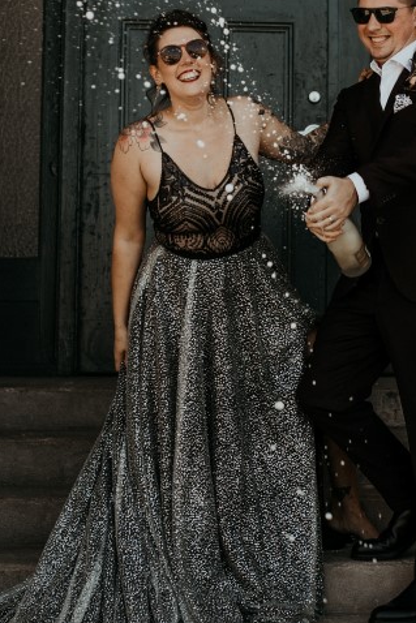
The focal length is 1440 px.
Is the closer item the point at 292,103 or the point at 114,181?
the point at 114,181

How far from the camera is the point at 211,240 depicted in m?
4.71

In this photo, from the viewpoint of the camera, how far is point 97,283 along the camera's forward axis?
6.46 metres

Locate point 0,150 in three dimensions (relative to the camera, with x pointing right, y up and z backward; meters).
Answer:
(-0.92, 0.72, -6.48)

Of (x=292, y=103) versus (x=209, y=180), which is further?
(x=292, y=103)

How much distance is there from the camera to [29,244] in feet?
21.3

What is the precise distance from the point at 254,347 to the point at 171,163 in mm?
658

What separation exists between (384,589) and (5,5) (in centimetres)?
327

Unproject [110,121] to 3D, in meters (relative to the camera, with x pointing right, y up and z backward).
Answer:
(-0.44, 0.85, -6.48)

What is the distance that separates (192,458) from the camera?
4.59 m

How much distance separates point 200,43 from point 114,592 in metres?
1.72

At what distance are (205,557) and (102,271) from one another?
222 cm

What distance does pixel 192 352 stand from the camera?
184 inches

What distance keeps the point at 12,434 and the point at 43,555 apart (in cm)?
97

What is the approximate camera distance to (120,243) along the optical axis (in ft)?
15.6

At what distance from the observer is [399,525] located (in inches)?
190

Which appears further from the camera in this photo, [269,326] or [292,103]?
[292,103]

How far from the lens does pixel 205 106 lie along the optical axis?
4.72 metres

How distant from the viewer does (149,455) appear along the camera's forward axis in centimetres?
460

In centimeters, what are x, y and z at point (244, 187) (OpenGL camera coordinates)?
(12, 40, -468)

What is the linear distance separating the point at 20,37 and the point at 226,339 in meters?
2.41
